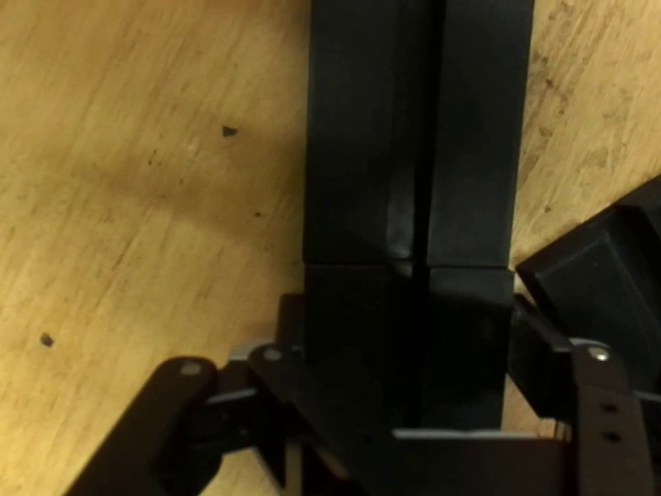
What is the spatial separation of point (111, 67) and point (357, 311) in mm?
107

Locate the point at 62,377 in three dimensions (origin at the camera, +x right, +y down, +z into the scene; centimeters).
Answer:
(-9.1, 4.4, 16.8)

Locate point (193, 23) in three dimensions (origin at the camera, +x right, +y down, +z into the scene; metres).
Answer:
(-0.043, -0.070, 0.156)

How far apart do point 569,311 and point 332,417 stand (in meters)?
0.105

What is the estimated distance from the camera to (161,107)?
0.520ft

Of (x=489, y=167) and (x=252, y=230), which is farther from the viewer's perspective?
(x=252, y=230)

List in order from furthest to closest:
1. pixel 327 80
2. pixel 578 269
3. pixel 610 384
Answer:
pixel 578 269
pixel 327 80
pixel 610 384

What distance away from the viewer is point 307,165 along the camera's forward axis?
14.0cm

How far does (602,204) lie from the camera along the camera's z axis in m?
0.172

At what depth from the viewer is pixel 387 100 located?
5.43 inches

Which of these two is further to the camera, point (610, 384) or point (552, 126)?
point (552, 126)

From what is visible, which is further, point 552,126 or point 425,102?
point 552,126

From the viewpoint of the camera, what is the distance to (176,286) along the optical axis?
16.7 centimetres

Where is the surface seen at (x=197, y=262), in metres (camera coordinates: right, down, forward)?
(-0.044, 0.005, 0.166)

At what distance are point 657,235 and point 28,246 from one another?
19.9 centimetres

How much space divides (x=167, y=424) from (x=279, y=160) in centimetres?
9.4

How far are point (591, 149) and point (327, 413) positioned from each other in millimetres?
131

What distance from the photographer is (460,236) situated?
143 millimetres

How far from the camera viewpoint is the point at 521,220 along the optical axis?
0.171 meters

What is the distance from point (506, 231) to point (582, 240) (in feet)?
0.124

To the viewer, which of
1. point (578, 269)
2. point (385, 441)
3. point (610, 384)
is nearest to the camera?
point (385, 441)

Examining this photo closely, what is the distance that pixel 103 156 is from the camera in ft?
0.523

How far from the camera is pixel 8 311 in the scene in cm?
16.4
